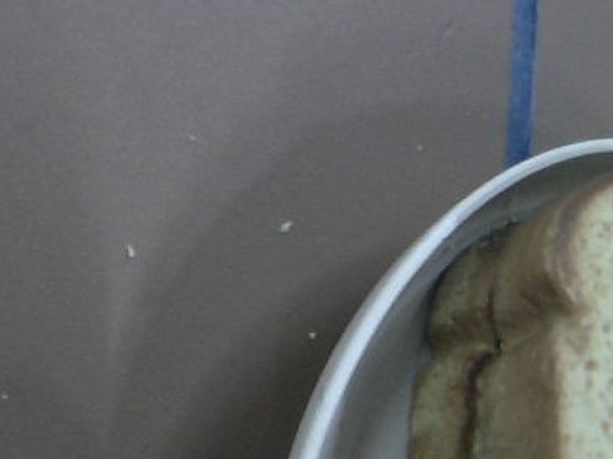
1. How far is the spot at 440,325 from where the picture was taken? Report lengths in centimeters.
17.6 centimeters
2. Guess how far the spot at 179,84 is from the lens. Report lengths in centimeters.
17.6 centimeters
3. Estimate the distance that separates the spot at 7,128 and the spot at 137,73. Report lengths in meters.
0.032 meters
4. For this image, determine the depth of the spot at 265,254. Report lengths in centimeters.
18.7 centimeters
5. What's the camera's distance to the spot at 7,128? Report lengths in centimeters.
15.5 centimeters
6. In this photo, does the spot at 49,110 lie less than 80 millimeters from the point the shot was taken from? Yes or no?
No
